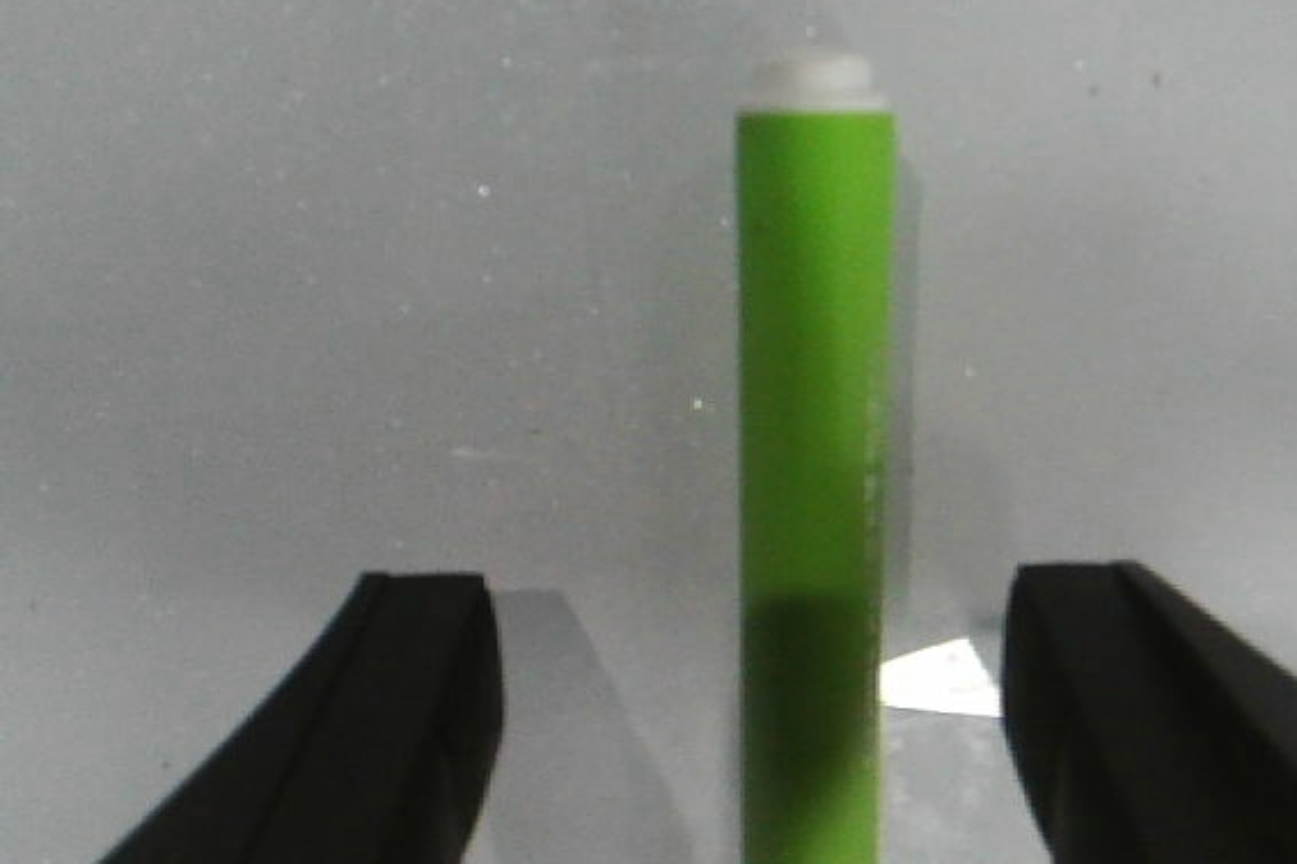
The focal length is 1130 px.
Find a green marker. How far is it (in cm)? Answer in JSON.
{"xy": [816, 134], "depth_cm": 10.4}
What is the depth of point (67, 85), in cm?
12.1
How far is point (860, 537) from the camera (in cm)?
11.3
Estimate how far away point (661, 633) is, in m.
0.13
